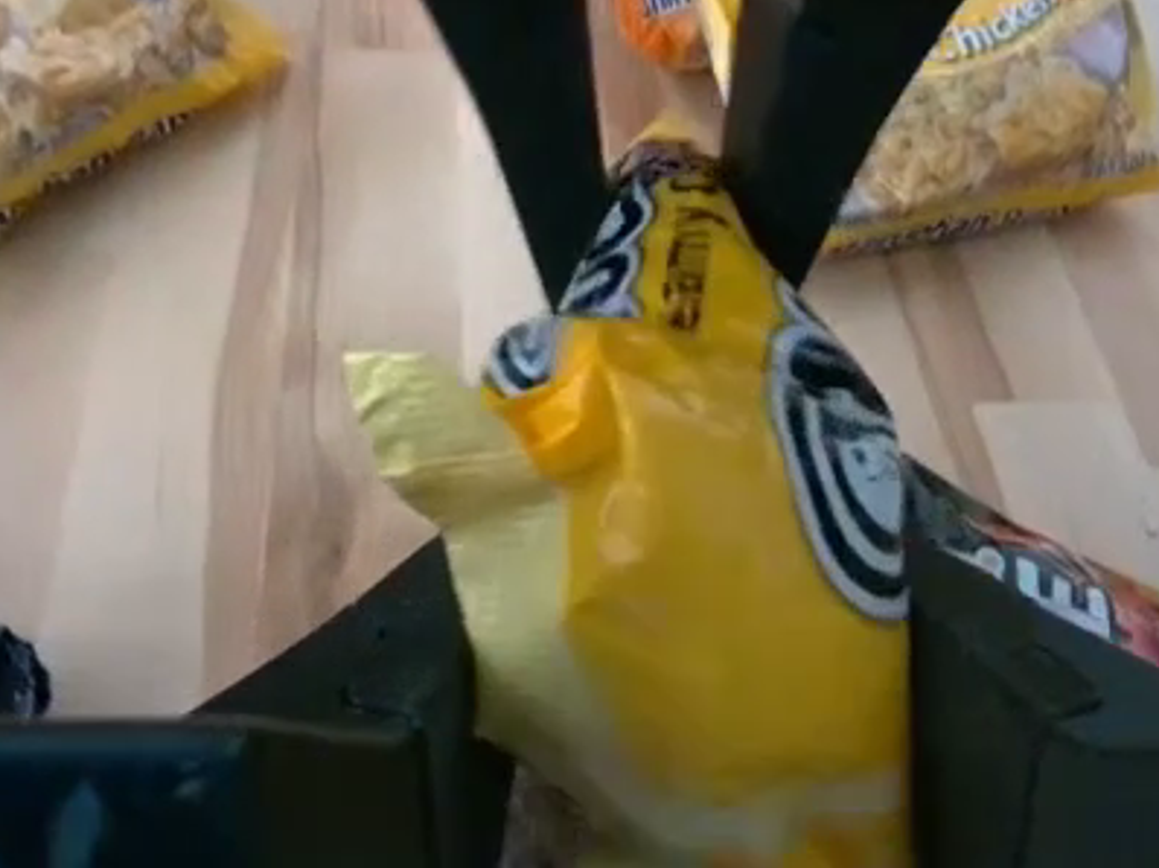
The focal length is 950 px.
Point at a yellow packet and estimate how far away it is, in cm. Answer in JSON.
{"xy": [659, 569], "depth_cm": 7.1}
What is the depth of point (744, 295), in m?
0.088
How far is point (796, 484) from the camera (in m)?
0.078
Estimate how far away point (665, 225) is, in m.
0.094
